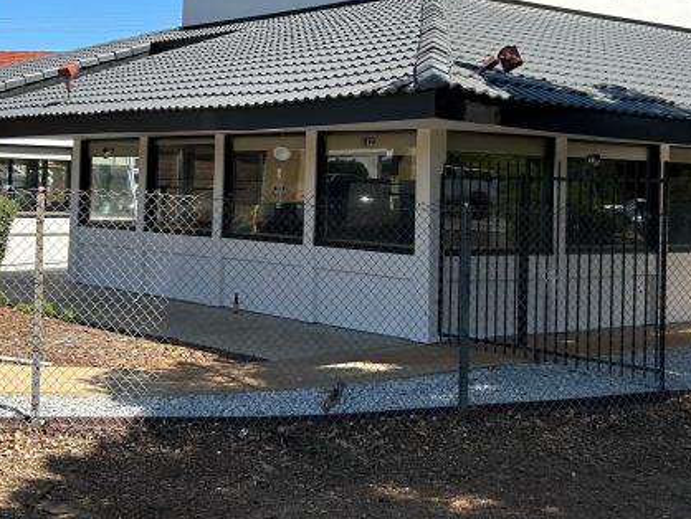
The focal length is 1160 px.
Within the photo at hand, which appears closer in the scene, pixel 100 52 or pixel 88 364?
pixel 88 364

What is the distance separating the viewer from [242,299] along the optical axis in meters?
13.7

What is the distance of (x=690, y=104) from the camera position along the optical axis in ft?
41.3

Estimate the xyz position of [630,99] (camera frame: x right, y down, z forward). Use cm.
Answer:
(291, -164, 1185)

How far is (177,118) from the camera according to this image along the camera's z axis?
12671 mm

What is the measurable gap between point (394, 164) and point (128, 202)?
5.07 meters

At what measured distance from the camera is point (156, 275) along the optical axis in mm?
14934

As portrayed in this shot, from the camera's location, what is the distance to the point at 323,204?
12.6 metres

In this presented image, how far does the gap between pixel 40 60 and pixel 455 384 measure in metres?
14.0

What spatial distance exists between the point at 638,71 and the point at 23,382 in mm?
8251

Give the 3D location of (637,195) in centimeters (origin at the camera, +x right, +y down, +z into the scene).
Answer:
(318, -71, 1276)

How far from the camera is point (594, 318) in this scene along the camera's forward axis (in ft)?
42.2

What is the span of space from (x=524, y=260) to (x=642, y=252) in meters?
2.08

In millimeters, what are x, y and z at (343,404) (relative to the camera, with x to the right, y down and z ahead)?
(-22, 1023, 8360)

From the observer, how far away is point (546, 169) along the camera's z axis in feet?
39.8

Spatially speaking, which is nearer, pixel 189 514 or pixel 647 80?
pixel 189 514

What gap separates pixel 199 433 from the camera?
298 inches

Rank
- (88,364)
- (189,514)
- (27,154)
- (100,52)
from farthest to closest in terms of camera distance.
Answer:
(27,154) → (100,52) → (88,364) → (189,514)

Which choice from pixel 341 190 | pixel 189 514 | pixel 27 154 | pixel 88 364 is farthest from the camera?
pixel 27 154

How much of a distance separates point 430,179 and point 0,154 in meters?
13.5

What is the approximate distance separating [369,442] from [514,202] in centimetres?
491

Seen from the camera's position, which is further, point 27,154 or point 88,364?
point 27,154

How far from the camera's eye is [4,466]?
681cm
